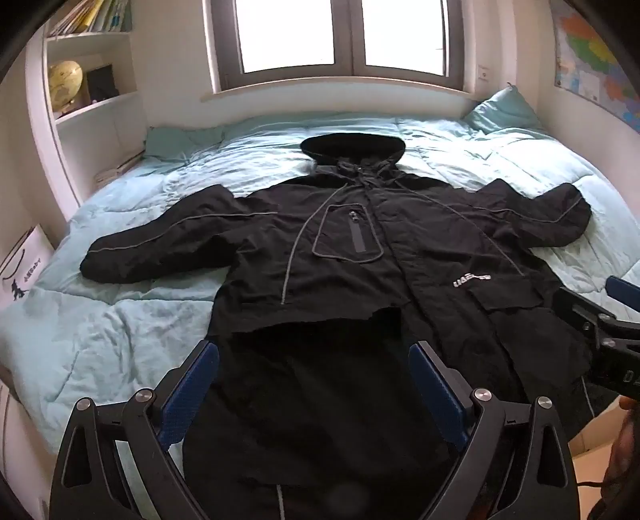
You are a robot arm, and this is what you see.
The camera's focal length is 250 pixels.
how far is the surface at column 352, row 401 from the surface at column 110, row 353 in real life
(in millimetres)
About 317 mm, straight-line.

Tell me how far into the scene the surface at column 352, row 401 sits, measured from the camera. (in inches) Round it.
Its depth is about 8 in.

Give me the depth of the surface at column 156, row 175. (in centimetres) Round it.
Close to 70 cm.

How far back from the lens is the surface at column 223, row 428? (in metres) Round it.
I'd estimate 0.19 m.

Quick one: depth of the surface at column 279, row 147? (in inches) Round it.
Around 29 in.

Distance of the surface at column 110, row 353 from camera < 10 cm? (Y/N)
N

